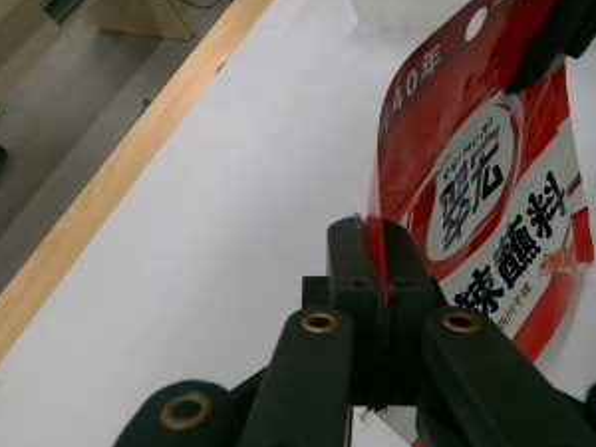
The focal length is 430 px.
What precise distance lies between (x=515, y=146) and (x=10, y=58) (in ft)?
4.773

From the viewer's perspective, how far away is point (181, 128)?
45.6cm

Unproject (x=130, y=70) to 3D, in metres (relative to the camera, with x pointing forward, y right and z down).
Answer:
(1.700, -0.647, -0.592)

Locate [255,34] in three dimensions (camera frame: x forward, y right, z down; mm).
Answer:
(498, -48, -216)

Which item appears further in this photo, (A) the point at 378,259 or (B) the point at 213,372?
(B) the point at 213,372

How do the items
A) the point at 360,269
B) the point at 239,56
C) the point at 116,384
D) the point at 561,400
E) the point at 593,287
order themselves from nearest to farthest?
the point at 561,400 < the point at 360,269 < the point at 593,287 < the point at 116,384 < the point at 239,56

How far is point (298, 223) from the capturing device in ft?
1.143

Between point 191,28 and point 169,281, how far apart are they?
154.8 centimetres

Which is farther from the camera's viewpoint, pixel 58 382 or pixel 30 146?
pixel 30 146

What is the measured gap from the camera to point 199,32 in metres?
1.669

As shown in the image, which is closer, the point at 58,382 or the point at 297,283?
the point at 297,283

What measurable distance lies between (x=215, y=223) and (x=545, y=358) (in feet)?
0.872

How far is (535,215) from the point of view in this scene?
0.184 metres

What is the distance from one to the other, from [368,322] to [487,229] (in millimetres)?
104

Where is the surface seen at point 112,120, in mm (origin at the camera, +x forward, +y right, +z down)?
(1576, -663, -370)

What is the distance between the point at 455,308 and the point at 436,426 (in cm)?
2.0

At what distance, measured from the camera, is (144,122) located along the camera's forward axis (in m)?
0.515

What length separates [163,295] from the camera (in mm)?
358

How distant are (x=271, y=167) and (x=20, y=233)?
1353 mm

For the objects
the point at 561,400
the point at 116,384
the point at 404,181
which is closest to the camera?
the point at 561,400

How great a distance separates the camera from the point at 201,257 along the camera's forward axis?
0.364 meters

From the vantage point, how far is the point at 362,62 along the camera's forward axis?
419 millimetres

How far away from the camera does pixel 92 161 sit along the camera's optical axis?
4.892 ft
